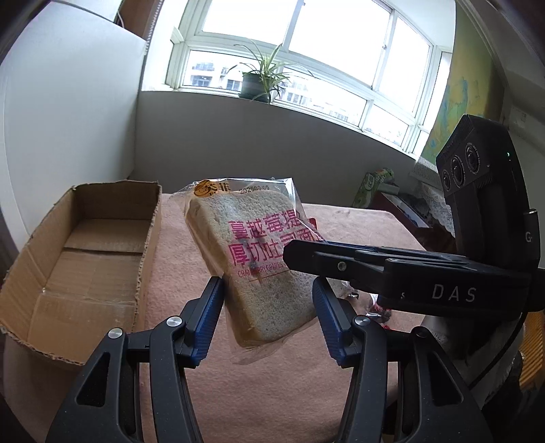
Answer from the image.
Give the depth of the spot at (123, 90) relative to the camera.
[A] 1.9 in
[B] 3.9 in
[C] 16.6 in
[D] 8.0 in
C
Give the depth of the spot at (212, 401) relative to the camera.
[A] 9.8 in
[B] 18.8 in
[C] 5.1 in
C
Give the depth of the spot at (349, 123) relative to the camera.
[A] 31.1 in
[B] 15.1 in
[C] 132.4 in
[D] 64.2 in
D
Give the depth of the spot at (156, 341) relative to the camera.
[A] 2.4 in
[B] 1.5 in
A
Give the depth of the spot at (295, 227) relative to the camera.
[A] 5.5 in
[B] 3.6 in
A
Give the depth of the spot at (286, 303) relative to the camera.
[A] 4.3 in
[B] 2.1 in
A
